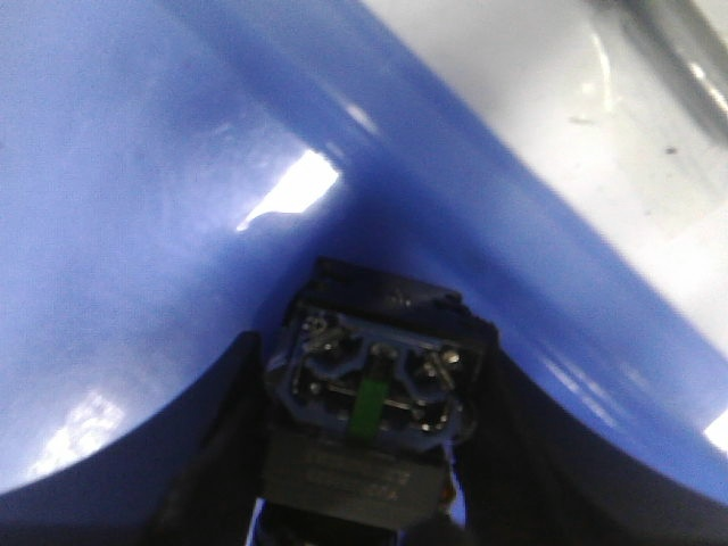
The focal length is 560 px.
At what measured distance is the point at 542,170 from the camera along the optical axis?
0.115m

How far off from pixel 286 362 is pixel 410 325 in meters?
0.023

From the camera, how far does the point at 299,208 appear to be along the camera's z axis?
0.117m

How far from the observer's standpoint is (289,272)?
0.120 meters

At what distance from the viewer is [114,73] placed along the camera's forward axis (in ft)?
0.366

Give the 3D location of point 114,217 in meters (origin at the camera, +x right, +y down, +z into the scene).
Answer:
(-0.053, -0.006, 0.119)

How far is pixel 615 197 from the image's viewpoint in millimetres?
117

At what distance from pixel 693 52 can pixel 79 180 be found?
0.126 meters

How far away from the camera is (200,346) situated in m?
0.126

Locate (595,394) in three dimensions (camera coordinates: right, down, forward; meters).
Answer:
(0.051, 0.032, 0.124)

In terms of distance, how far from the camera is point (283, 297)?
12.2 centimetres

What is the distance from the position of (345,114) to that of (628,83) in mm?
57

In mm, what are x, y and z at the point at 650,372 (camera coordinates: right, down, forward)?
(62, 27, 123)

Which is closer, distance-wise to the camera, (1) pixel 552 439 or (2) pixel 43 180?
(1) pixel 552 439

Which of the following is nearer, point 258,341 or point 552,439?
point 552,439

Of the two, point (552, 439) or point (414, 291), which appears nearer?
point (552, 439)

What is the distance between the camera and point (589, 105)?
114 mm

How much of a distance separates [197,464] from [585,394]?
88mm

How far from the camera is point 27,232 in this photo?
0.121 m

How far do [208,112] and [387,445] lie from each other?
7.3 centimetres

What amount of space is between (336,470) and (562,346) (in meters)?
0.055
